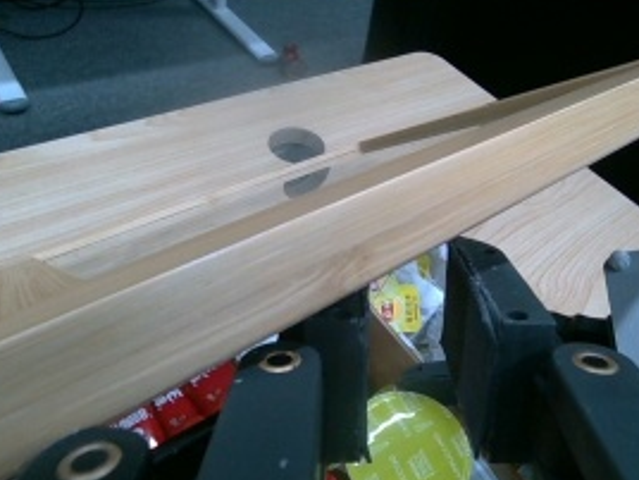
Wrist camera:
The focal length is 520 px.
The estimated depth of the capsule @ [406, 452] from the camera is 0.207 metres.
Measured point to point, the point at [15, 115] and the capsule @ [406, 452] are 1.519 metres apart.
The range from the camera to the raised lid @ [327, 251] is 0.076 metres.
Measured in 3D, the distance from the raised lid @ [327, 251] to the point at [87, 208] is 0.347 metres.
The point at [273, 3] and the point at [8, 22] are 0.914 metres apart.
distance from the point at [480, 48] to the point at [72, 189] is roughly 0.885 metres
Measured from the camera, the point at [87, 208] is 0.379 metres away.
The estimated depth of the point at [8, 22] from the camera is 1.695 metres.
